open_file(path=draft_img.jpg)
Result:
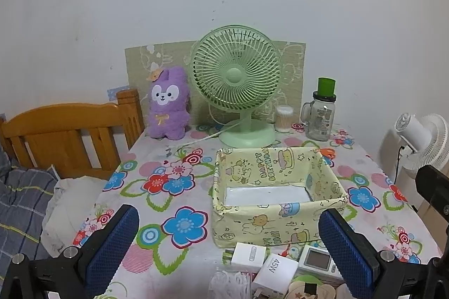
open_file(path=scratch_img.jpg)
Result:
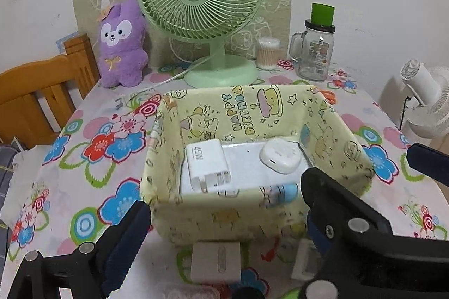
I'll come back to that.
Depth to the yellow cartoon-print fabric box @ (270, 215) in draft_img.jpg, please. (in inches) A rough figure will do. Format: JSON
{"estimate_in": 11}
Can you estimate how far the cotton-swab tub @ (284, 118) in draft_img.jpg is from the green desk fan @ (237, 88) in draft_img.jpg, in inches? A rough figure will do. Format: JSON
{"estimate_in": 10}
